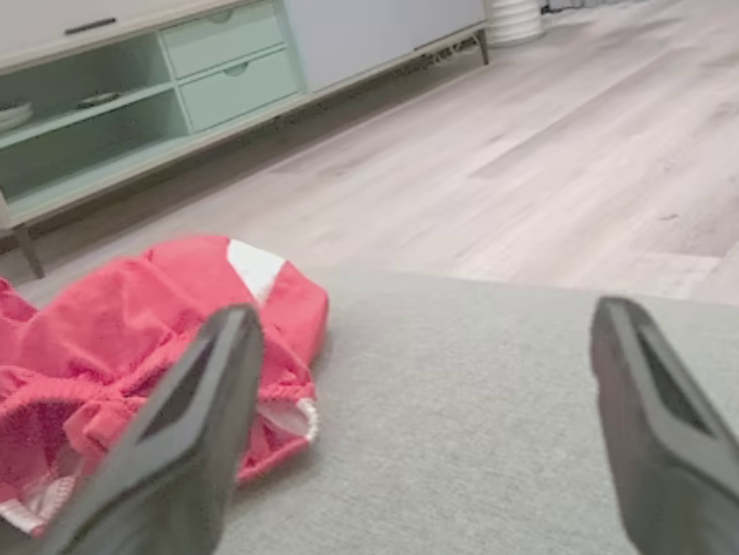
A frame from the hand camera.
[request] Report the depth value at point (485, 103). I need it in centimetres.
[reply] 261.4 cm.
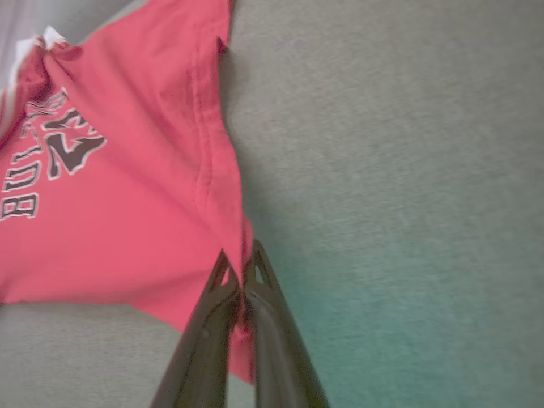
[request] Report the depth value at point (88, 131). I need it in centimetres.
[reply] 21.1 cm.
